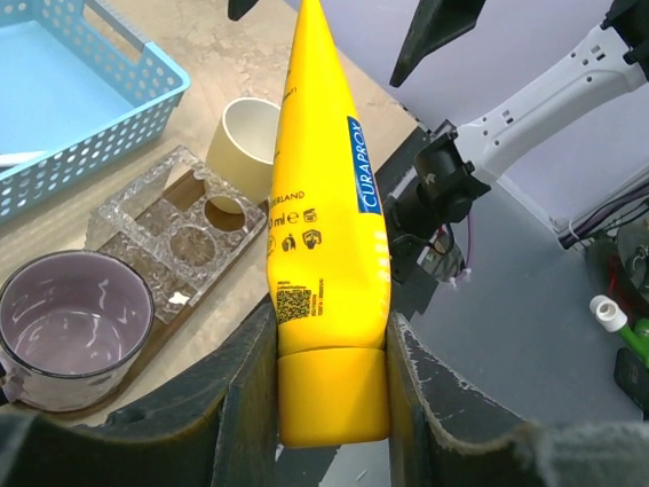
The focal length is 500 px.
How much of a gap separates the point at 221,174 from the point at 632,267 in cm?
69.6

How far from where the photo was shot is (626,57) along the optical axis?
0.444m

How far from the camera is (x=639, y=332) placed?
2.529 feet

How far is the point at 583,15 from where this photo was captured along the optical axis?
0.678 m

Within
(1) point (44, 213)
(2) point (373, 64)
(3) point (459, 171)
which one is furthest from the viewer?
(2) point (373, 64)

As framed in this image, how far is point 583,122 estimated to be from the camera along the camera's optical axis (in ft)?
2.491

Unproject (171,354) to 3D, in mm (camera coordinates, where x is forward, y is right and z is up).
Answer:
(453, -136, -99)

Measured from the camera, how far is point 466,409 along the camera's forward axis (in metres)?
0.073

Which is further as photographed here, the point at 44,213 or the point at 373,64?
the point at 373,64

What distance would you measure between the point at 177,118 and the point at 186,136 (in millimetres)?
27

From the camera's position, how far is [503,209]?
0.820 metres

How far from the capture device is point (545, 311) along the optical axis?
2.389ft

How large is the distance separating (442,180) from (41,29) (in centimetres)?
48.0

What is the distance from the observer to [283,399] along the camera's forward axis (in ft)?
0.402

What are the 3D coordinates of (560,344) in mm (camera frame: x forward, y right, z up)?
(704, 348, -149)

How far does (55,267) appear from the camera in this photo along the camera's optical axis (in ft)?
1.127

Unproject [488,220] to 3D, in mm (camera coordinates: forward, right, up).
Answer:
(781, 266, 37)

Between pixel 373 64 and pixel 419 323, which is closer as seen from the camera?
pixel 419 323

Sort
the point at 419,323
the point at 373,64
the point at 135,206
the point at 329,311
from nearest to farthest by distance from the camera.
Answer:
the point at 329,311 → the point at 135,206 → the point at 419,323 → the point at 373,64

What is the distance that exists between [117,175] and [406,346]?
0.482 meters

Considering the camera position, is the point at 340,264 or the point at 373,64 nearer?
the point at 340,264

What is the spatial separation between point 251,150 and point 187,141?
4.64 inches

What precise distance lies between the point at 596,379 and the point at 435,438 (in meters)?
0.770
